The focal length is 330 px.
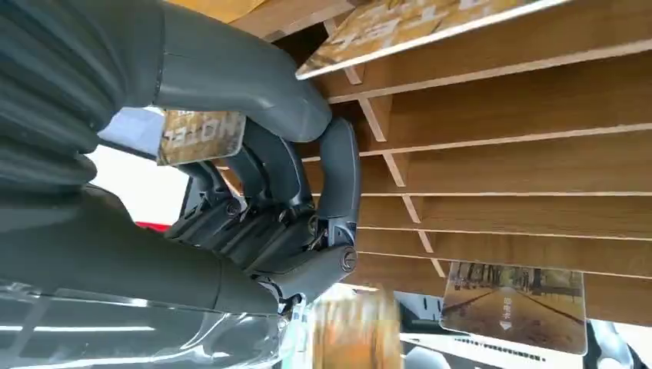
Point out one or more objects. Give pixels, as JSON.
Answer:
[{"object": "card", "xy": [202, 136]}]

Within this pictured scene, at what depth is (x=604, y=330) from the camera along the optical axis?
55.44 inches
